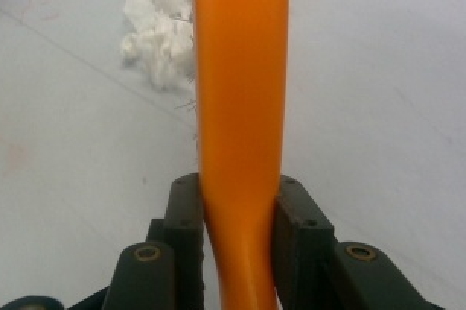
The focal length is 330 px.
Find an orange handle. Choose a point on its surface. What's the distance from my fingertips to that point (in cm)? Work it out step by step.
Where the fingertips would meet: pixel (229, 207), depth: about 11.2 cm
Orange handle: pixel (241, 26), depth: about 8.0 cm
Ahead = object depth - fingertip depth = 8.0 - 11.2 = -3.2 cm
Right of the fingertips: about 0.0 cm
Down from the fingertips: about -4.6 cm
Distance = sqrt(ahead^2 + right^2 + down^2) = sqrt((-3.2)^2 + 0.0^2 + (-4.6)^2) = 5.6 cm
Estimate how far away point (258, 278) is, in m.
0.091
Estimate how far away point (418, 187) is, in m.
0.172
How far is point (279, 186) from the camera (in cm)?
10.0
